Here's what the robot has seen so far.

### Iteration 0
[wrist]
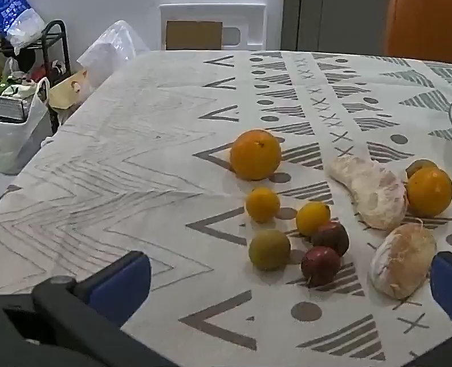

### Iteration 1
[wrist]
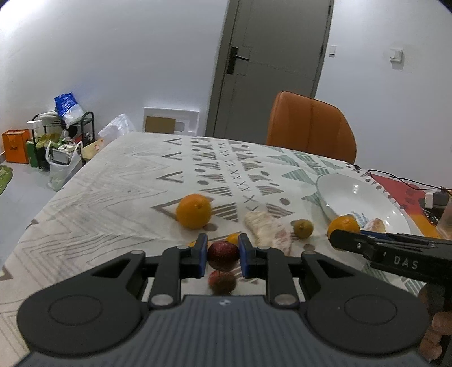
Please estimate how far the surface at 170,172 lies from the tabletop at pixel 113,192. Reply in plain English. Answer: roughly 10.9 cm
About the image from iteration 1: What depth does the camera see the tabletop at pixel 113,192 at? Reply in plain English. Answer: 27.6 cm from the camera.
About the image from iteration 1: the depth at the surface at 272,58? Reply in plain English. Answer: Its depth is about 146.1 cm.
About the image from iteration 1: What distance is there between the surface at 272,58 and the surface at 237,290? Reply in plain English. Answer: Roughly 177.5 cm.
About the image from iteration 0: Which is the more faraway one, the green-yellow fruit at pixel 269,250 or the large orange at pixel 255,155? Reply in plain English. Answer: The large orange lies farther out.
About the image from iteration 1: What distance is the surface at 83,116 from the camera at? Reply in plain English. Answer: Maybe 133.2 cm.
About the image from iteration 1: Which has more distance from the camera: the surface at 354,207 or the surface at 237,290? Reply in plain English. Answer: That's the surface at 354,207.
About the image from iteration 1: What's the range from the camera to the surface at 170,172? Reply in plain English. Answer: 35.3 cm or so.
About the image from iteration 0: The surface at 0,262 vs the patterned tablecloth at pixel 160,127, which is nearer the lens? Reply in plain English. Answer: Looks like the surface at 0,262.
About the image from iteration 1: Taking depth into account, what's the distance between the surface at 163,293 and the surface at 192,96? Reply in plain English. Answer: About 172.4 cm, straight-line.
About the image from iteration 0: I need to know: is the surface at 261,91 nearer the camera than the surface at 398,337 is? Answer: no
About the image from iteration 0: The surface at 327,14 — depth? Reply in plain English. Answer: Looks like 171.6 cm.
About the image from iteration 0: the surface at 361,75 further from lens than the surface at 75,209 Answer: yes
